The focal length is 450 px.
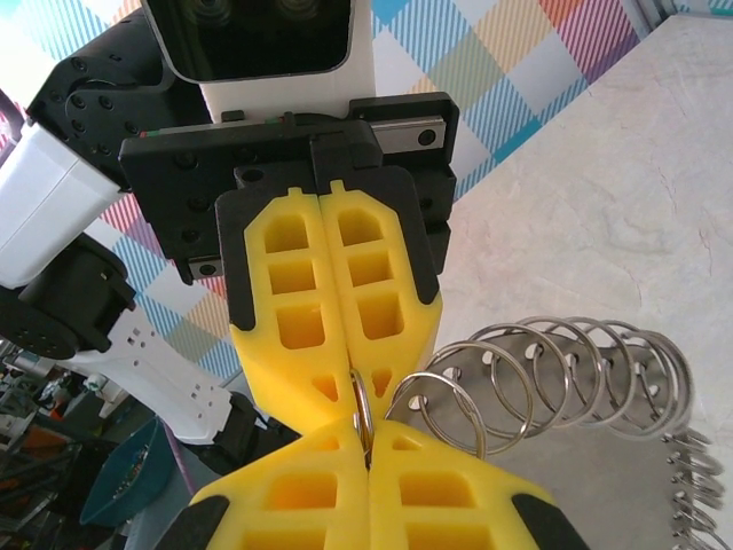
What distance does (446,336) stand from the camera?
21.44 inches

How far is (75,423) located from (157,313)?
10.706 feet

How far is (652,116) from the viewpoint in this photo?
50.9cm

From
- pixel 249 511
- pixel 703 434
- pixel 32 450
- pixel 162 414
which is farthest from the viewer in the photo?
pixel 32 450

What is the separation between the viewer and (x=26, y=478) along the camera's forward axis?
9.421 ft

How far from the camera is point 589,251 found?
0.46 metres

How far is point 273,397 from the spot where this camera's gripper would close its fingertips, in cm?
2.6

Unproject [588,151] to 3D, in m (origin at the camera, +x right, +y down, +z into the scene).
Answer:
(0.281, -0.154, 0.552)

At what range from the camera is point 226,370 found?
3.074 feet

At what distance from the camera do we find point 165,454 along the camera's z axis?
0.85 metres

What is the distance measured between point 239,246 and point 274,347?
26 millimetres

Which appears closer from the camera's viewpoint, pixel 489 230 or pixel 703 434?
pixel 703 434

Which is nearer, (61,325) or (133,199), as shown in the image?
(61,325)

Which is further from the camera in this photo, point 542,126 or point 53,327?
point 542,126

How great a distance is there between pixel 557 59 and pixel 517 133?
118 millimetres

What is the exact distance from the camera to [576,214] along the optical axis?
1.659 ft

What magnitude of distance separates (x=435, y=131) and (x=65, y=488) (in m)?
3.70

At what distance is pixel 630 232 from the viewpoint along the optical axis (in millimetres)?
440

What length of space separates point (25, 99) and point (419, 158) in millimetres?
715

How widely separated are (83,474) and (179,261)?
3.68 meters

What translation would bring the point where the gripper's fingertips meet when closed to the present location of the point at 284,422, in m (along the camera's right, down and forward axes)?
(-0.020, 0.001, 0.017)

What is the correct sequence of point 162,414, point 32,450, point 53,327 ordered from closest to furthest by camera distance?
1. point 53,327
2. point 162,414
3. point 32,450

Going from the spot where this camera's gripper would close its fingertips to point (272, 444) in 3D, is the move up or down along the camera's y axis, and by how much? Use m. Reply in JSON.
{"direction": "down", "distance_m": 0.184}

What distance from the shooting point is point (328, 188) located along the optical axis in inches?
4.59

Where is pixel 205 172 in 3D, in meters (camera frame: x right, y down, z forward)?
(-0.044, -0.029, 0.126)

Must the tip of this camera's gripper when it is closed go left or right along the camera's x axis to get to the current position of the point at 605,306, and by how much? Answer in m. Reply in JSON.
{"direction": "right", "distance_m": 0.224}

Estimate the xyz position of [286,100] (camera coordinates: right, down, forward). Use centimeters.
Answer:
(-2.1, -5.0, 12.6)
